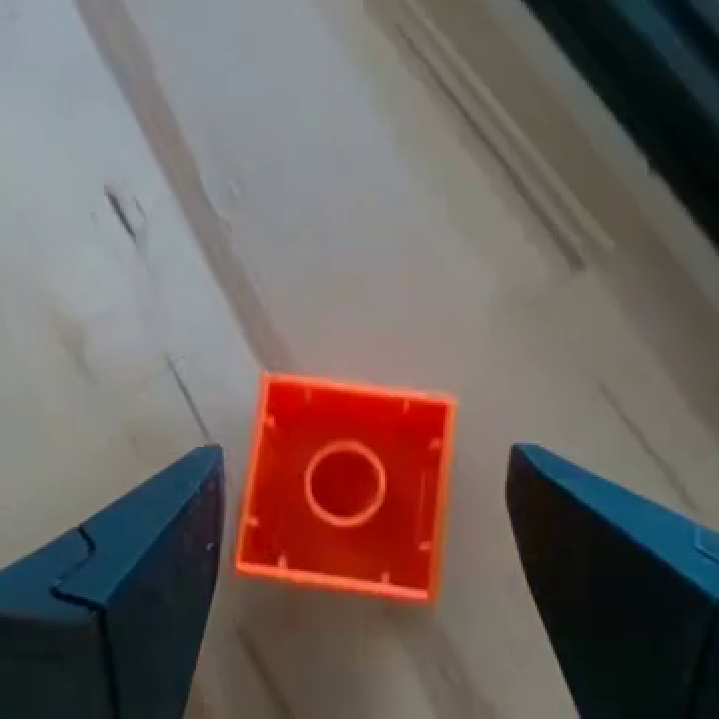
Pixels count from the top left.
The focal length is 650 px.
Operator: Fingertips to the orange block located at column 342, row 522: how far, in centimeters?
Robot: The gap is 1.2 centimeters.
